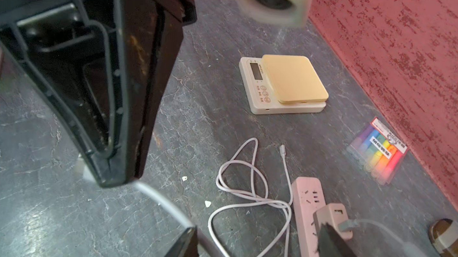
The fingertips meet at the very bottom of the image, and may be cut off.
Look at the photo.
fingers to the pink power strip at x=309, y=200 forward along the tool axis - 18.0 centimetres.
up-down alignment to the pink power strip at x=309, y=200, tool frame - Down by 16.2 centimetres.
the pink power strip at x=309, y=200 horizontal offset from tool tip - Right by 8.0 centimetres.
